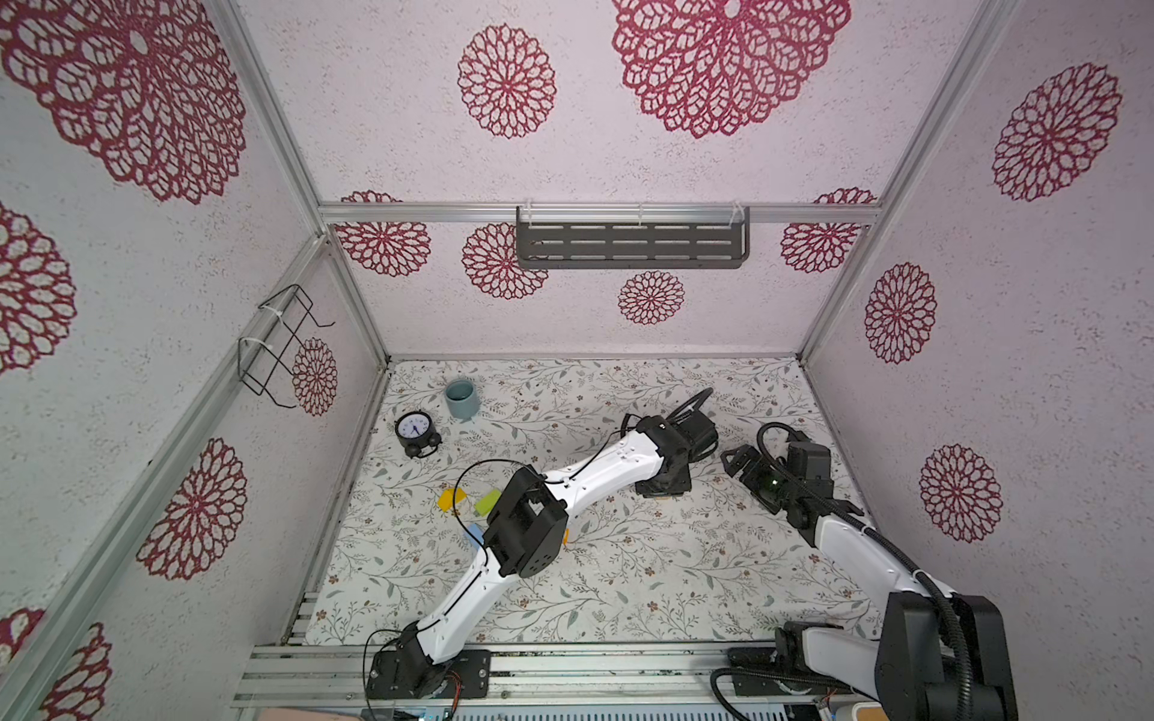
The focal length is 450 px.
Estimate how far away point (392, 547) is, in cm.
90.2
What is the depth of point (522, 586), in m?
0.852
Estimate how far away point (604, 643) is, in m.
0.794
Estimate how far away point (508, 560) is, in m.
0.577
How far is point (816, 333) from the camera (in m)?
1.202
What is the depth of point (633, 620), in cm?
81.4
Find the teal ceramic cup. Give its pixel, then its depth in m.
(463, 401), 1.064 m
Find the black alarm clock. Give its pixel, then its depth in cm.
(415, 430), 105.0 cm
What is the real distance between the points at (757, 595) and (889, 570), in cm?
38.9
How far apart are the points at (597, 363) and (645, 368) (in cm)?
13.2
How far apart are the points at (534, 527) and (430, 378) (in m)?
0.758
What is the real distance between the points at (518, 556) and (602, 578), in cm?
34.8
